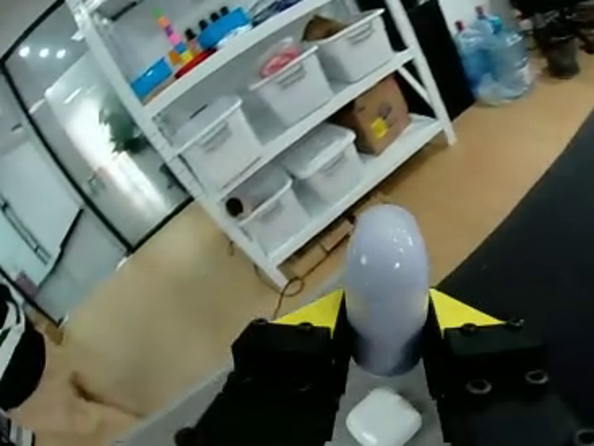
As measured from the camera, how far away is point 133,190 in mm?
2923

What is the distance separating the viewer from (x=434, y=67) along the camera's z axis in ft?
5.105

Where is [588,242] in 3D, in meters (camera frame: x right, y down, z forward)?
(0.243, 0.029, 0.215)

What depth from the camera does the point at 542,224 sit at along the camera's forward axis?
0.847 ft

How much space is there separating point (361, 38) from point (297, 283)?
3.615 ft

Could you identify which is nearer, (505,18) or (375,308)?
(375,308)

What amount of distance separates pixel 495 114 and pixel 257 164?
1.299 meters

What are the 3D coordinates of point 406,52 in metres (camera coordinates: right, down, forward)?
(0.467, -0.760, 1.332)

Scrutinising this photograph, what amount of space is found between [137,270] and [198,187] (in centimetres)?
186.3

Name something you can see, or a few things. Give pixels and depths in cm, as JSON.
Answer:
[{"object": "white case", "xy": [385, 425], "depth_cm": 21.1}]

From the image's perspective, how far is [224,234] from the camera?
7.500 ft

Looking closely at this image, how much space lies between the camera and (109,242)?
301.8 cm

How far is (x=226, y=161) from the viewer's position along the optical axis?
124.2cm

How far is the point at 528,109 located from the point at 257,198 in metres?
1.455

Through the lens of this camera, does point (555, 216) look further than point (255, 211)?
No

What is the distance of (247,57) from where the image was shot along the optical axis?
4.975 ft

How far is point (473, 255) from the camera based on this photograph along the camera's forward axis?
290mm

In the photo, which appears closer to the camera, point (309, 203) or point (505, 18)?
point (309, 203)
